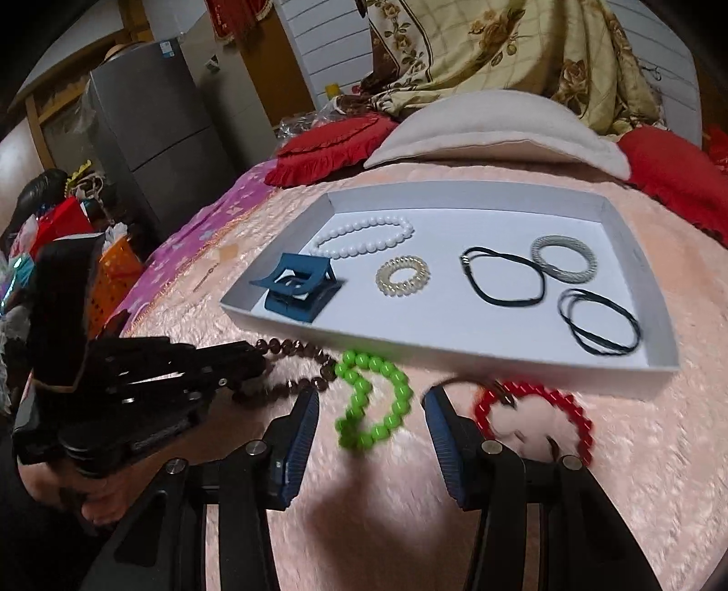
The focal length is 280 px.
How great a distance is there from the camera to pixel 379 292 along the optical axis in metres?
0.22

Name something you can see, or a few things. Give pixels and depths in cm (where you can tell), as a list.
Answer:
- purple sheet (195, 246): 48.7 cm
- tray (455, 346)
- red bead bracelet (542, 409)
- grey cabinet (150, 131)
- green bead bracelet (372, 404)
- beige pillow (495, 131): 30.1 cm

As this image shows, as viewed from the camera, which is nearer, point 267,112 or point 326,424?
point 326,424

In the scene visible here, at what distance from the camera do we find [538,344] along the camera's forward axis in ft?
0.49

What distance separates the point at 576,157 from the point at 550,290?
0.833ft

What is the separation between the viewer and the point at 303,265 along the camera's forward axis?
9.01 inches

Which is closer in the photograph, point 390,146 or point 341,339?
point 341,339

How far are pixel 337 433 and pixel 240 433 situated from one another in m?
0.07

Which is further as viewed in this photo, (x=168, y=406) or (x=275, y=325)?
(x=275, y=325)

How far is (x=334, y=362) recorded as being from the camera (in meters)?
0.18

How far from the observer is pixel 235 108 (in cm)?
120.0

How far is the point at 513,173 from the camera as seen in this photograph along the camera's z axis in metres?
0.32

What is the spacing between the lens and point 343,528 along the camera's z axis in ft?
0.36

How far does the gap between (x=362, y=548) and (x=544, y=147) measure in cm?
44.8

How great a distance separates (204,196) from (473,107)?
1.39 meters

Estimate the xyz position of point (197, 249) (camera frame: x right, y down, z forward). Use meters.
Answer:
(-0.334, -0.145, 0.468)

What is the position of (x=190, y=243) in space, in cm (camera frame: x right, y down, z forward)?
(-39.0, -17.5, 51.8)

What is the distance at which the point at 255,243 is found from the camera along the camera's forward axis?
1.228ft
